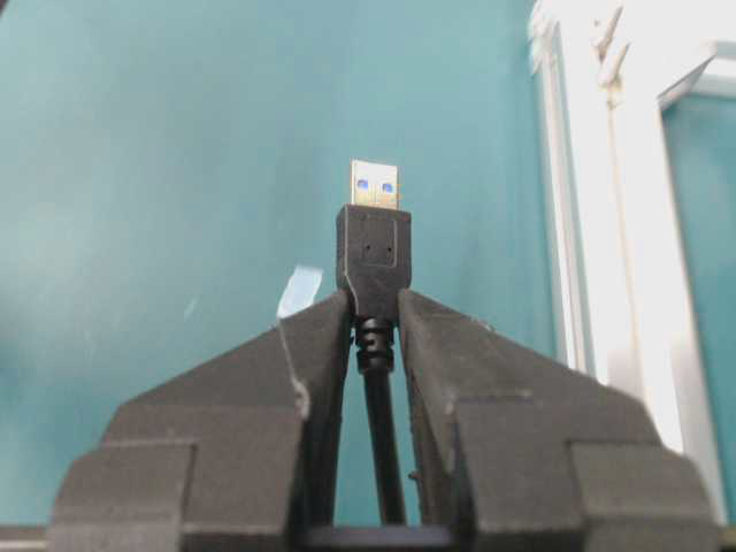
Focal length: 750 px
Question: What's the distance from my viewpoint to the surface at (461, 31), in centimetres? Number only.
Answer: 29.0

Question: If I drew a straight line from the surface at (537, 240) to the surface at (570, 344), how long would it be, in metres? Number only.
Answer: 0.041

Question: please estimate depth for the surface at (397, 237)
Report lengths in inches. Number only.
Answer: 6.5

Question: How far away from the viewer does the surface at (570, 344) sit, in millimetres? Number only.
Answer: 219

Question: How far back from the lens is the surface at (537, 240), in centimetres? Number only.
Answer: 24.5

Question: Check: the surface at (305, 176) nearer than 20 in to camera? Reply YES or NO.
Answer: YES

